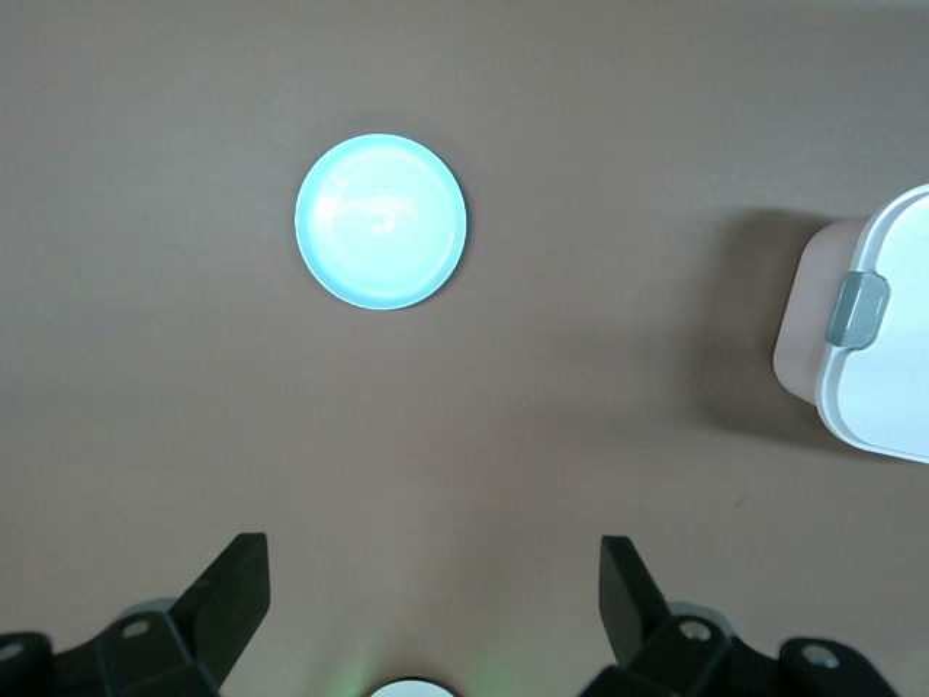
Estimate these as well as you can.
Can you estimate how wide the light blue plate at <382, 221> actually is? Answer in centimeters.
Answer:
18.3 cm
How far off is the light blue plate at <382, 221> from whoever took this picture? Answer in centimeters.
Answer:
61.1 cm
